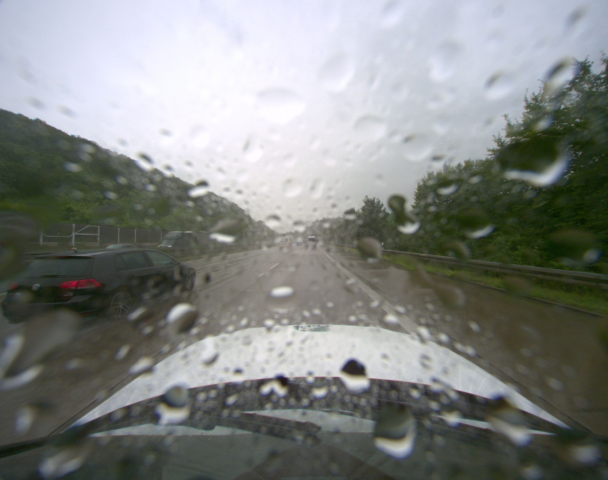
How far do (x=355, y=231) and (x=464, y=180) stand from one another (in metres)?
32.6

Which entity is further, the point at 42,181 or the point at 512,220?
the point at 42,181

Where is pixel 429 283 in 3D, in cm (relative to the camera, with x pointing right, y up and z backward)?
(412, -149, -773)

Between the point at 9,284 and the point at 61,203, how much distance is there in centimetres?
4891

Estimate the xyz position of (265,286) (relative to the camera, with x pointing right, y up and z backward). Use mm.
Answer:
(-1452, -1583, -7712)

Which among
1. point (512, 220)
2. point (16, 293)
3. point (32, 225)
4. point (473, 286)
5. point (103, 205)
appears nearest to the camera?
point (16, 293)

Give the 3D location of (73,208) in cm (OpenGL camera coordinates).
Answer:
(-3718, 478, -3601)

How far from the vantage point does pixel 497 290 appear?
21.3ft

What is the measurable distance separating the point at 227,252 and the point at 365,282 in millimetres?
24769

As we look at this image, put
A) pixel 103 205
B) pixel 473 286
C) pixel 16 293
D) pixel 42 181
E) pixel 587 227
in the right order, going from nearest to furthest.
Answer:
1. pixel 16 293
2. pixel 473 286
3. pixel 587 227
4. pixel 103 205
5. pixel 42 181

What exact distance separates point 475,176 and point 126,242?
55174 mm

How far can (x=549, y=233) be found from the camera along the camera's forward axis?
9678 millimetres

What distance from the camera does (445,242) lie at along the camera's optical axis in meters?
15.9

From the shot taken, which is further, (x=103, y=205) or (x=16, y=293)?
(x=103, y=205)

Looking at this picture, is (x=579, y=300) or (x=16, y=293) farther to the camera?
(x=579, y=300)

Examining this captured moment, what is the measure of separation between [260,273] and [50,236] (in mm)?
39474

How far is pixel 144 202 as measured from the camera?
6389 cm

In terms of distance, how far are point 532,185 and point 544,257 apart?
320 centimetres

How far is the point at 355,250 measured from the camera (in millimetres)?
28667

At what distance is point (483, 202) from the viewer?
13.3 meters

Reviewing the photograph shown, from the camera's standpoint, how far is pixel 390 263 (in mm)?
15323

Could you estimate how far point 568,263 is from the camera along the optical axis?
8.27 m

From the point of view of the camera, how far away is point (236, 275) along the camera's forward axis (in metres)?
10.2
